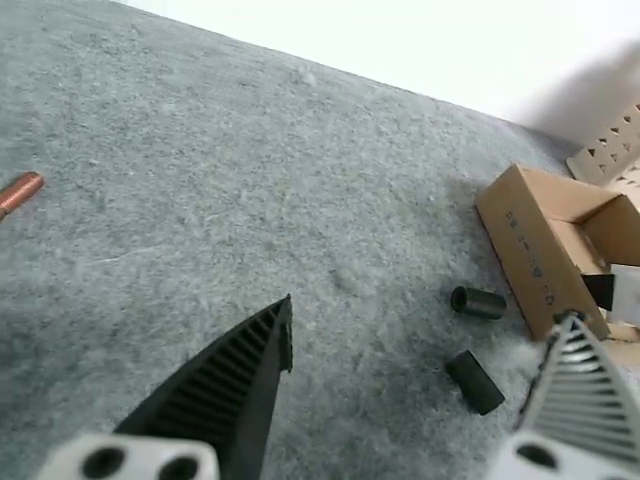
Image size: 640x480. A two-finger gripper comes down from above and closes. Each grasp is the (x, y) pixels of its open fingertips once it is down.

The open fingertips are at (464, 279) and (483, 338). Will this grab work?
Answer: Yes

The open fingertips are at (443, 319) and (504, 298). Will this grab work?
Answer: No

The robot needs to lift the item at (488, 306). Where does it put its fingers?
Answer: [[469, 285], [481, 332]]

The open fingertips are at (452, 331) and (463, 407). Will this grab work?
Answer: No

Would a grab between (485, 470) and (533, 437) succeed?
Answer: No

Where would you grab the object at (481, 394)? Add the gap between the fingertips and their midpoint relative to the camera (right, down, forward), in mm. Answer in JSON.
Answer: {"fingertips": [[453, 412], [481, 357]], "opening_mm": 50, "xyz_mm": [89, 86, 271]}

